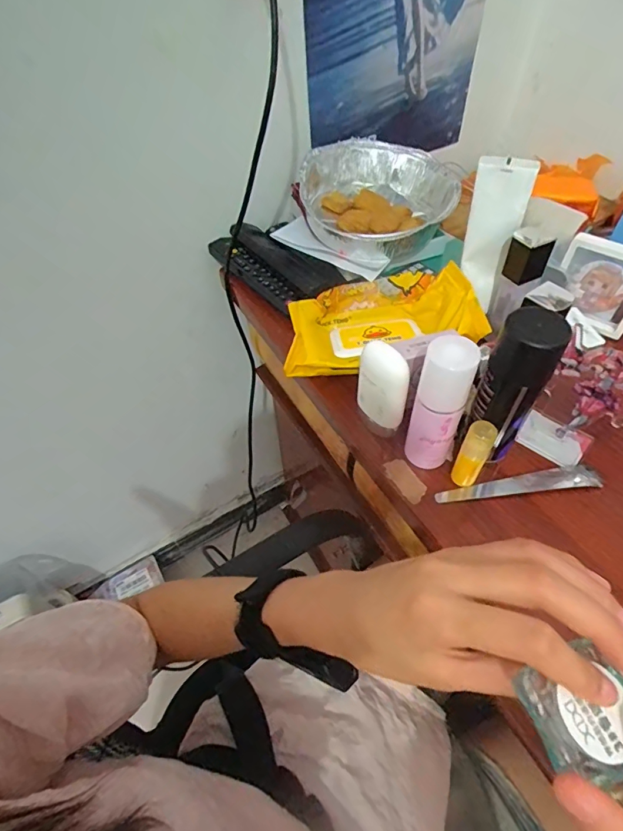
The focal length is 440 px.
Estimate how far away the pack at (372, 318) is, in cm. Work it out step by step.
Edges: (284, 365), (485, 314)
Physical span ≈ 22.2 cm
Span in the image = √((485 − 284)² + (365 − 314)²) = 207 px
Distance from the camera = focal length × physical span / span in the image = 440 × 22.2 / 207 = 47.2 cm
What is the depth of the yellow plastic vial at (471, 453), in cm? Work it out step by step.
Edges: (487, 421), (460, 487)
Physical span ≈ 5.8 cm
Span in the image = √((487 − 460)² + (487 − 421)²) = 71 px
Distance from the camera = focal length × physical span / span in the image = 440 × 5.8 / 71 = 35.9 cm
